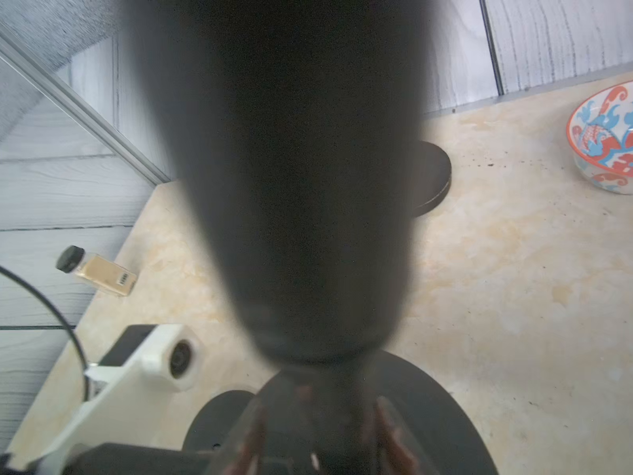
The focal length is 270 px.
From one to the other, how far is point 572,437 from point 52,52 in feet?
2.78

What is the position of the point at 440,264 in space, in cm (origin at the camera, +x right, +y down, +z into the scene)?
(14.0, 2.9, 29.7)

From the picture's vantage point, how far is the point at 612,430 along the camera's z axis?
183 millimetres

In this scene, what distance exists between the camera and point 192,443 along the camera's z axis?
28.1 cm

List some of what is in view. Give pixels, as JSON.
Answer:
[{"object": "pole", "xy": [299, 206]}]

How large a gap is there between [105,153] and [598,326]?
845 millimetres

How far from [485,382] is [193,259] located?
45.1 centimetres

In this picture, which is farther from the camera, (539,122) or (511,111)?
(511,111)

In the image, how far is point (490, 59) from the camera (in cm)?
38.6

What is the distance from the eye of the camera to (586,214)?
0.873 feet

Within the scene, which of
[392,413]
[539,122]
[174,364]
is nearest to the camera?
[392,413]

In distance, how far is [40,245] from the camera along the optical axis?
491 mm

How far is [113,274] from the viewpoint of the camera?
1.551 ft

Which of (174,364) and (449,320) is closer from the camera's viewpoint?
(174,364)

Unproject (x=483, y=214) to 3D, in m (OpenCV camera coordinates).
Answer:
(0.195, -0.024, 0.308)

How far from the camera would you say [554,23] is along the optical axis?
0.34m

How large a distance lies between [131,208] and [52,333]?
280mm

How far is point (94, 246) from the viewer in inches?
22.29
